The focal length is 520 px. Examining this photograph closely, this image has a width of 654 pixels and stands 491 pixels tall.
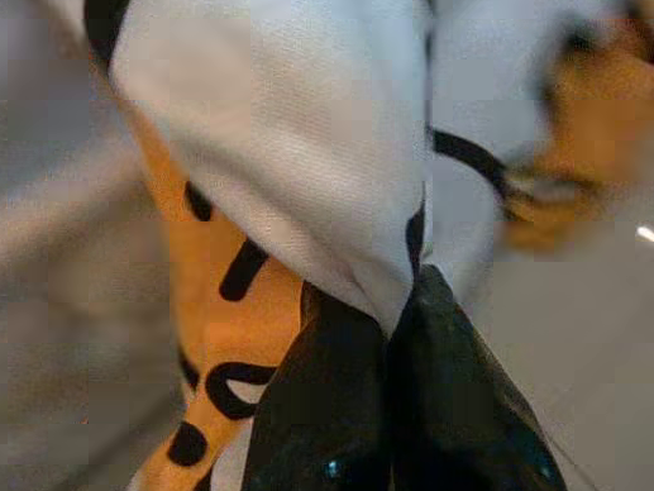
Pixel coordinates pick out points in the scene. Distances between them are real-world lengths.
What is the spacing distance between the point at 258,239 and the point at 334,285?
12 mm

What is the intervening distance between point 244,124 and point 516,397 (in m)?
0.05

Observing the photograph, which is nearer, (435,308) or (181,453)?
(435,308)

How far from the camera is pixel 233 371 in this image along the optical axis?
0.11 m

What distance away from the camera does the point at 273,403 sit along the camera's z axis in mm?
63

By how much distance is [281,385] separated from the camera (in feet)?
0.21

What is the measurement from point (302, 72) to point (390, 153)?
0.01m

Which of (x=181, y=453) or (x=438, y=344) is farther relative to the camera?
(x=181, y=453)

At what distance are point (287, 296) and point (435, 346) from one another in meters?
0.04

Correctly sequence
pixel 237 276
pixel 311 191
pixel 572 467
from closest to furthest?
pixel 311 191 → pixel 237 276 → pixel 572 467

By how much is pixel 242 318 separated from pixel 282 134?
54mm

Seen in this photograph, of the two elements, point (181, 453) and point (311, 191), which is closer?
point (311, 191)

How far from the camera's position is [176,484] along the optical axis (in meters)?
0.11

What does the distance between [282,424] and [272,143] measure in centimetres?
3.3

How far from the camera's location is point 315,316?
0.232 ft

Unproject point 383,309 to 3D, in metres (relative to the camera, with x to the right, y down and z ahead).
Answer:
(0.008, 0.009, 0.069)

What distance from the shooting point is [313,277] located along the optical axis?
0.224 feet

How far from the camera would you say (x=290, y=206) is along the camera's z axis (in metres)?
0.06

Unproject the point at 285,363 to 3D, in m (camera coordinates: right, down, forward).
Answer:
(-0.005, 0.015, 0.066)

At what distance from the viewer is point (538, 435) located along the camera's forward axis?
6.3 centimetres

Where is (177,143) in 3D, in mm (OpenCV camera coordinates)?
(-20, -14, 69)

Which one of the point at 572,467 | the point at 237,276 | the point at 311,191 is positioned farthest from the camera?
the point at 572,467

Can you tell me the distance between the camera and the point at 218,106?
64 mm
